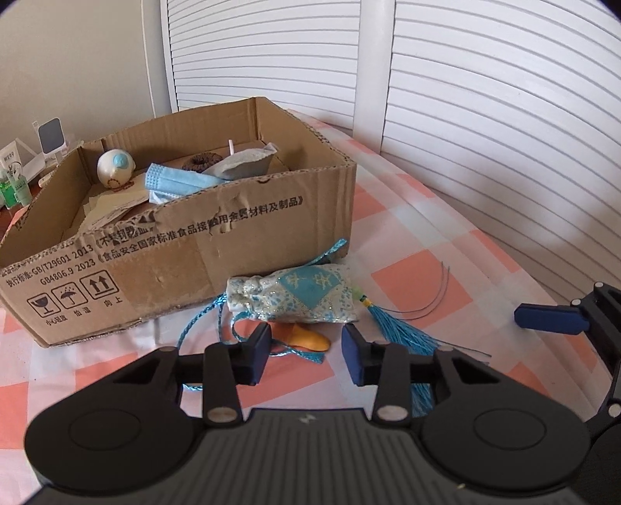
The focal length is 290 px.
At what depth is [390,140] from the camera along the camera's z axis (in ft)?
1.224

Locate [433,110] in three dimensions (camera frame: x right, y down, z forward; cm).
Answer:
(16.0, -19.0, 30.4)

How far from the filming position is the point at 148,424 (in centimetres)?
5.1

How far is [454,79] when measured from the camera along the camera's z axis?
10.20 inches

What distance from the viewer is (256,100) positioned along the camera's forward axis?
328 mm

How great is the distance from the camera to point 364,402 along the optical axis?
0.138 metres

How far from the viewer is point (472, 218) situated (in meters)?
0.346

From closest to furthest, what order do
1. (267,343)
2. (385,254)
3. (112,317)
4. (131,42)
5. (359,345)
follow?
(359,345) < (267,343) < (112,317) < (385,254) < (131,42)

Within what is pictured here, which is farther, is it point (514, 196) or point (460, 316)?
point (514, 196)

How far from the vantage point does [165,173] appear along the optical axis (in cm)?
17.0

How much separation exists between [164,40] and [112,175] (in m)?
0.753

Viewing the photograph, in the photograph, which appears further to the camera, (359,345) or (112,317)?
(112,317)

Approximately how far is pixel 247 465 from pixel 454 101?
37.8 cm

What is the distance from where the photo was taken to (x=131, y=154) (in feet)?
0.982

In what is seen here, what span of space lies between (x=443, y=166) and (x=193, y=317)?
1.124 feet

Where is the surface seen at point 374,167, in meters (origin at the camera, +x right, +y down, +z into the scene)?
(0.079, -0.109, 0.316)

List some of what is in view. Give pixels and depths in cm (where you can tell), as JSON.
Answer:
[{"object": "round soft toy", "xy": [115, 169], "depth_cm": 24.8}, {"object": "cardboard box", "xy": [174, 248], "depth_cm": 14.4}, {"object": "blue tassel", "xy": [403, 337]}, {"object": "blue face mask", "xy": [174, 184], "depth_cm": 17.3}, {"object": "blue-and-white fabric sachet", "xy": [299, 297], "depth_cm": 16.0}]

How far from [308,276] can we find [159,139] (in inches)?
11.04
